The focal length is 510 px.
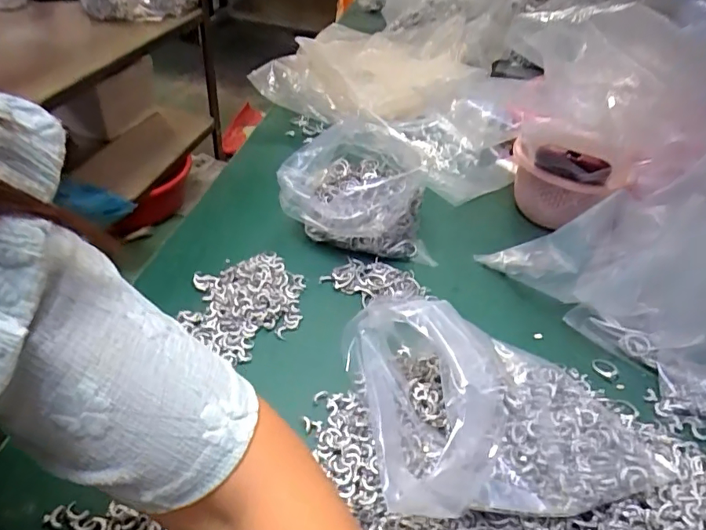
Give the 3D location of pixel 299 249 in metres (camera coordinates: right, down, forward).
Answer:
(-0.076, -0.022, 0.721)

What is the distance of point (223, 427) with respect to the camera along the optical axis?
0.744ft

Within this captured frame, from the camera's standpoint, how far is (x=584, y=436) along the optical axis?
1.211 feet

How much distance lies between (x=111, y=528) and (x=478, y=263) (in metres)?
0.44

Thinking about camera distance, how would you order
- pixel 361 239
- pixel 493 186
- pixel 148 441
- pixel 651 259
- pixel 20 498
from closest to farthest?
pixel 148 441, pixel 20 498, pixel 651 259, pixel 361 239, pixel 493 186

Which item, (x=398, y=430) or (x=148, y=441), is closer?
(x=148, y=441)

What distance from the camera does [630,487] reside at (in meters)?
0.36

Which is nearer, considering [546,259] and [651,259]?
[651,259]

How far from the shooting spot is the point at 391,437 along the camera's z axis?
0.40m

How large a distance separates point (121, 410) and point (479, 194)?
1.904 ft

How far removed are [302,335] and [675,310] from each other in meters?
0.37

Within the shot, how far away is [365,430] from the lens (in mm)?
397

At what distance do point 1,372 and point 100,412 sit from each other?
3.9cm

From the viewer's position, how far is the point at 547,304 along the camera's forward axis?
21.20 inches

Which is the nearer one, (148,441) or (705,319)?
(148,441)

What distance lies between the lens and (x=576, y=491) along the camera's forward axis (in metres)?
0.35

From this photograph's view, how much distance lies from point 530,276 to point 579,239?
65 mm

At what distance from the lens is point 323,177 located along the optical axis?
2.081ft

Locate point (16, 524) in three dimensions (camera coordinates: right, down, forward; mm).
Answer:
(-222, 171, 337)

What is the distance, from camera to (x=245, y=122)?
90.60 inches

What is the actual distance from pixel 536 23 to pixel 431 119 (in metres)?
0.20

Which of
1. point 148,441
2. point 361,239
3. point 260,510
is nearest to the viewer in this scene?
point 148,441

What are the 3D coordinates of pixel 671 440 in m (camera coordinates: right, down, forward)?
(0.269, 0.148, 0.431)
